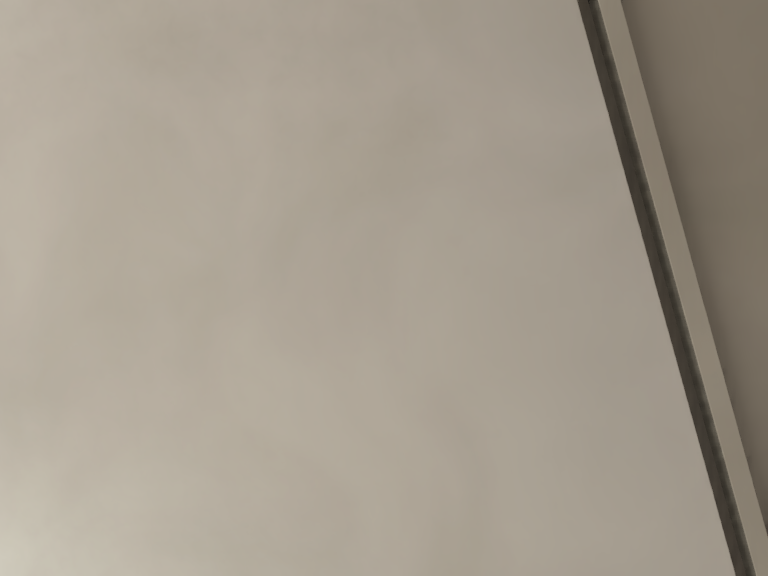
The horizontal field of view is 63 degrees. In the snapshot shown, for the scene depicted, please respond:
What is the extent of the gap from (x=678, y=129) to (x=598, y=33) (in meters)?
0.168

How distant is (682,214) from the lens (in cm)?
84.0

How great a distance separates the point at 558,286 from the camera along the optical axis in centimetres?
79.5

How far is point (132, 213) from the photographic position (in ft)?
2.992

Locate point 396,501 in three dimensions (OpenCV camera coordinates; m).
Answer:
(0.017, 0.294, 0.863)

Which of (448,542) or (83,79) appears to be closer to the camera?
(448,542)

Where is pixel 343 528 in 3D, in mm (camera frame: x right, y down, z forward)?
(-57, 339, 883)

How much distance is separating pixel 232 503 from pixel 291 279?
343mm

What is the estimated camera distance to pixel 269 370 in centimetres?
88.7

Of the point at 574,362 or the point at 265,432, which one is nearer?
the point at 574,362

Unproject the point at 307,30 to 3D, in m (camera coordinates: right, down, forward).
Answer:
(-0.102, -0.343, 0.836)

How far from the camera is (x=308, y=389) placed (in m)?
0.877

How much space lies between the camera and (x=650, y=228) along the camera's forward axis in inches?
33.48

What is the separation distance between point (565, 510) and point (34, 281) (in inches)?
32.99

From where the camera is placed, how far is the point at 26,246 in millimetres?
954

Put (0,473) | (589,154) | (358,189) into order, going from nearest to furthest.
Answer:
(589,154) → (358,189) → (0,473)

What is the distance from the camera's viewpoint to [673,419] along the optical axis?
30.66 inches

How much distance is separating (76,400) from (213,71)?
0.534m

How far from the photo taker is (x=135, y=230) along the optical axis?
2.996ft

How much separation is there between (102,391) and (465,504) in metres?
0.562

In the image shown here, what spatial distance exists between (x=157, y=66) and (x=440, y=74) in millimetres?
403

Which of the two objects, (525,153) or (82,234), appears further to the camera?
(82,234)

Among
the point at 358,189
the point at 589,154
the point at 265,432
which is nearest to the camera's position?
the point at 589,154
